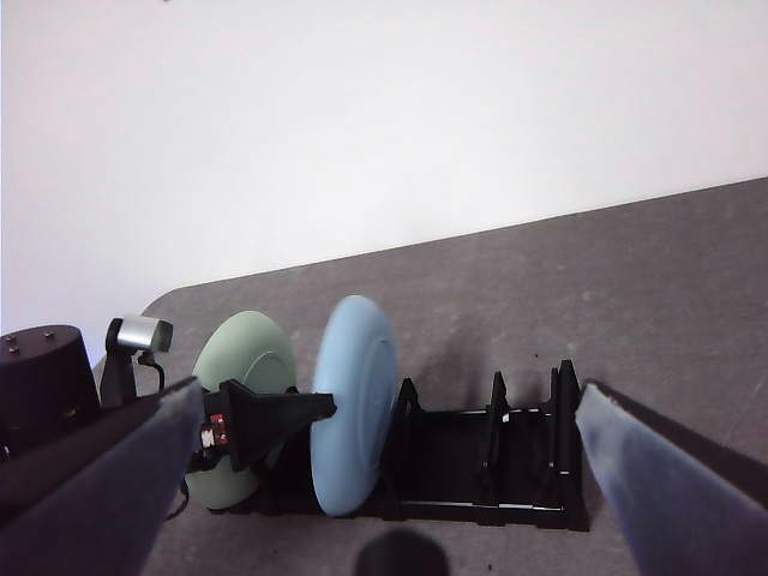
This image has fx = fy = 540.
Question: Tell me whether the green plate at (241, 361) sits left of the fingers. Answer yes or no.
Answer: yes

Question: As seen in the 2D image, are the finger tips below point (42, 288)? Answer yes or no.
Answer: yes

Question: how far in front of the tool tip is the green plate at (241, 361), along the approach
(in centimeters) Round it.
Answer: roughly 34 centimeters

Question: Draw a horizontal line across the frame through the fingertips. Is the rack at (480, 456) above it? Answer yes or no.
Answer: no

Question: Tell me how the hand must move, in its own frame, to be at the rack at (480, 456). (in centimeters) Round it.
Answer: 7 centimeters to the right; 22 centimeters down; 25 centimeters forward

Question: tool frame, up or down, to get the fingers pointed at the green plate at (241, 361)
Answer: down

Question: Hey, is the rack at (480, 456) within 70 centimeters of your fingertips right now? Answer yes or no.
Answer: yes

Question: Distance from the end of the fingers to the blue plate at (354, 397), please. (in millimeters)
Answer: roughly 317 millimeters

